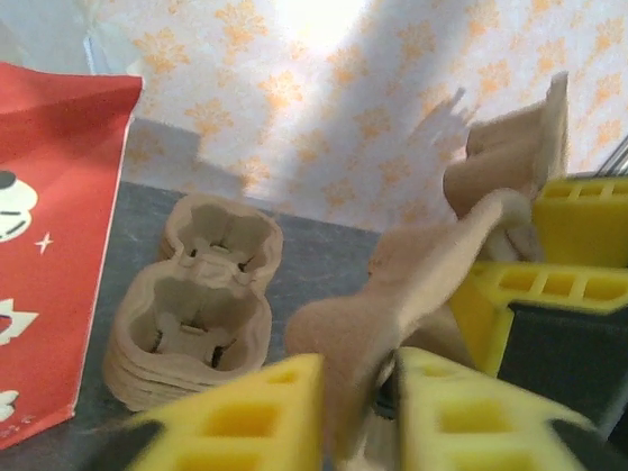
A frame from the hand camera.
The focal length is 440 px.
Input: The red bag located at [51, 254] within 39 cm of the fingers' ends? Reply YES or NO.
Output: YES
